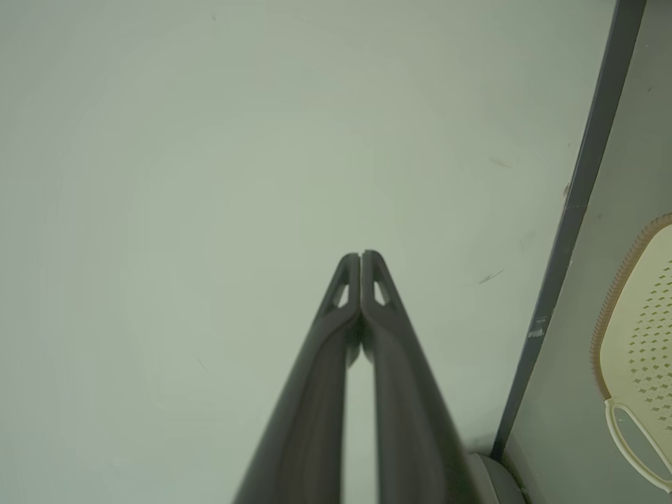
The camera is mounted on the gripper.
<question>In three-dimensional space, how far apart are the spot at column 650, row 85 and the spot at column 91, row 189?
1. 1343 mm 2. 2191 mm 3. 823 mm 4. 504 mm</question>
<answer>3. 823 mm</answer>
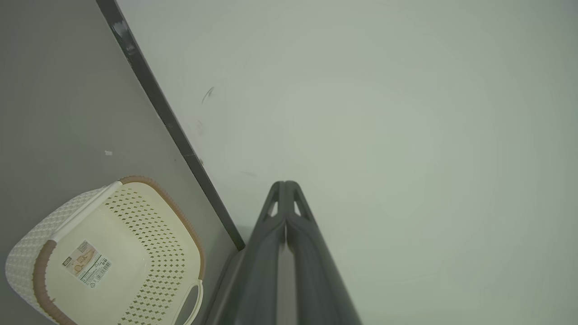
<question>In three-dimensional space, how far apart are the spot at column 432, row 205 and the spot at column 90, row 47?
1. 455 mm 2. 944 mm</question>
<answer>2. 944 mm</answer>
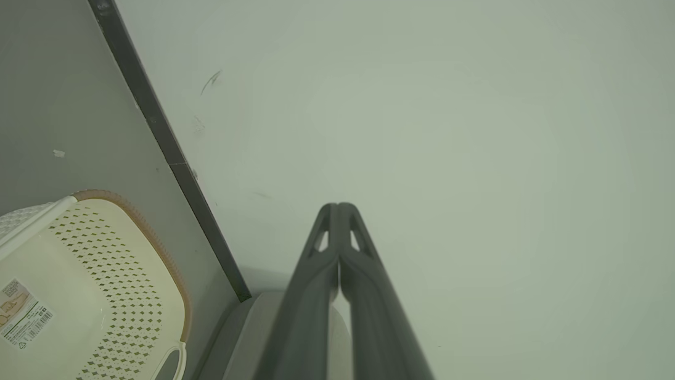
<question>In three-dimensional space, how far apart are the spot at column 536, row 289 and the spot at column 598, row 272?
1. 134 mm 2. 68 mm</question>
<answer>1. 134 mm</answer>
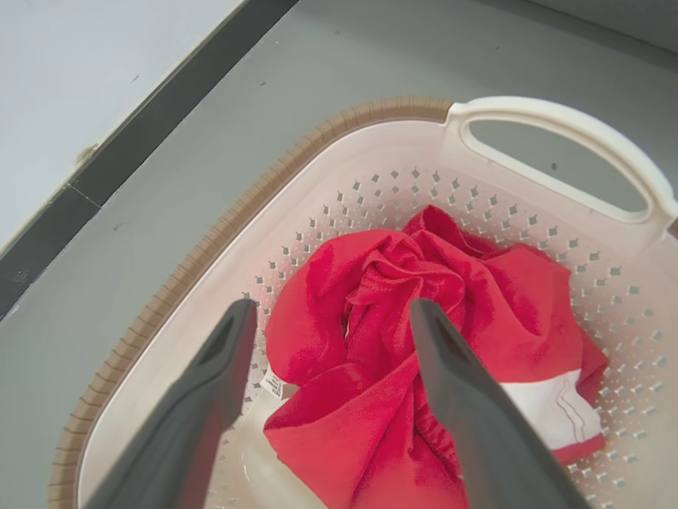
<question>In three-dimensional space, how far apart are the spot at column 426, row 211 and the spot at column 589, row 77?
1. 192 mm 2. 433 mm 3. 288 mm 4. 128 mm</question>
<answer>3. 288 mm</answer>
